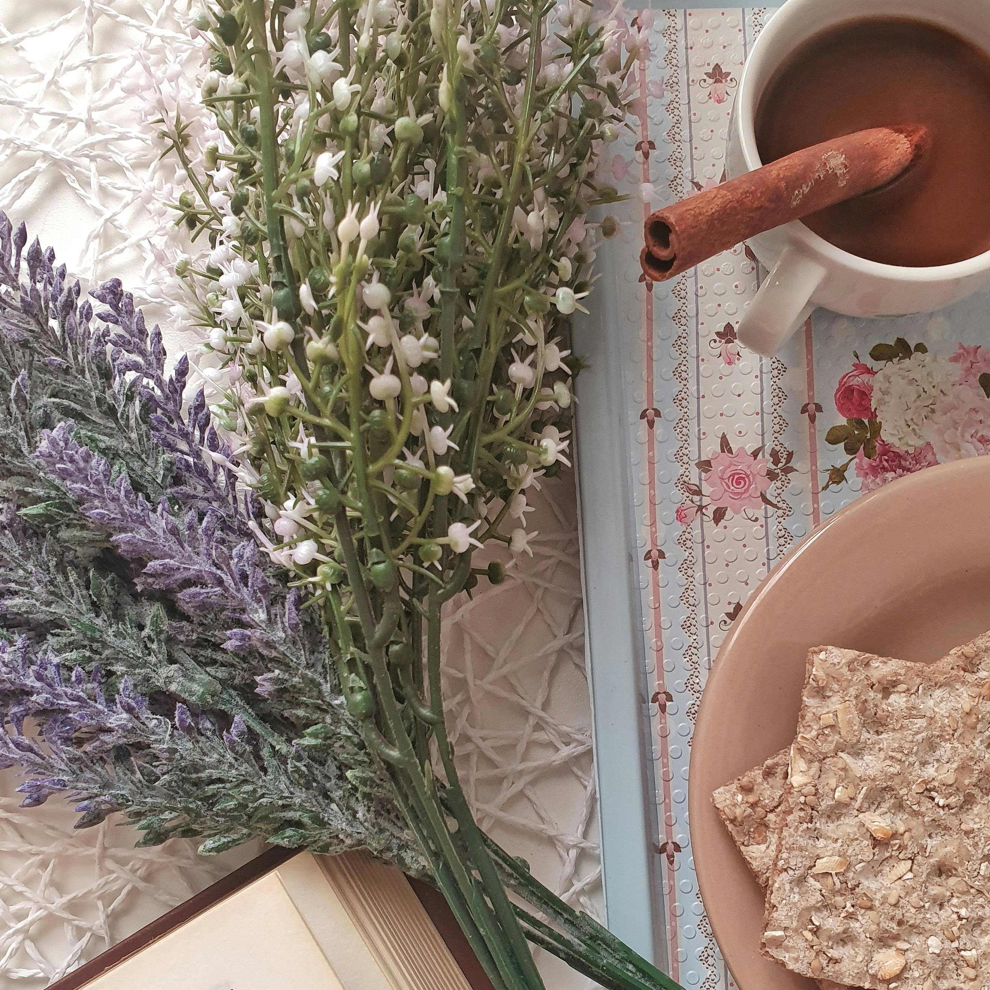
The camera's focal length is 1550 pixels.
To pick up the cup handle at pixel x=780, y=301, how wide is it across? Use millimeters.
12 mm
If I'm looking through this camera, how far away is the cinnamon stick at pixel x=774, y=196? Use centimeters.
33.6 cm
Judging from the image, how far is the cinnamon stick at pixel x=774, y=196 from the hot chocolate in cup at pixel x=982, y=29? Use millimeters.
84 mm
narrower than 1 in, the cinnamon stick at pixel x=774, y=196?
yes
